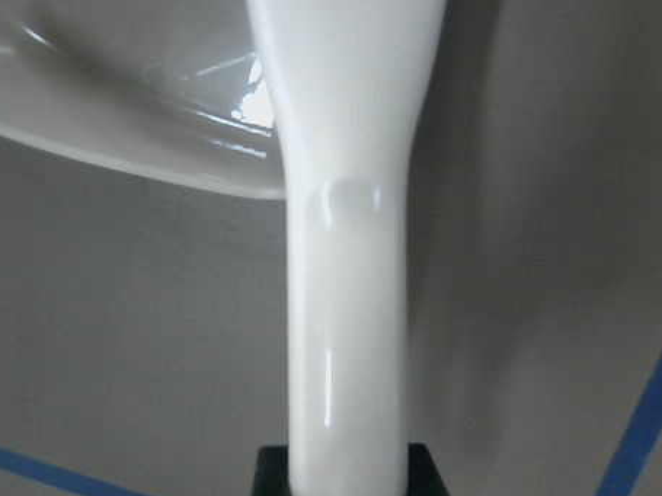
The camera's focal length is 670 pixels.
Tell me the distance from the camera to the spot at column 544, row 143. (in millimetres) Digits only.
186
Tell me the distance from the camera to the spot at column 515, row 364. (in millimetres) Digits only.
209
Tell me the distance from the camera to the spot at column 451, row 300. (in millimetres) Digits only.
205
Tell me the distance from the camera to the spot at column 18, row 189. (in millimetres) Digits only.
214
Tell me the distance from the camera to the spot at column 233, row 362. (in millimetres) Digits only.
224
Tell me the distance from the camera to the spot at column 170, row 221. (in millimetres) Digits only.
210
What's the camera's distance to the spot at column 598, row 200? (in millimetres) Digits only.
189
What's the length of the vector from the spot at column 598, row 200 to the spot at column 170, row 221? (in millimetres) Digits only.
126
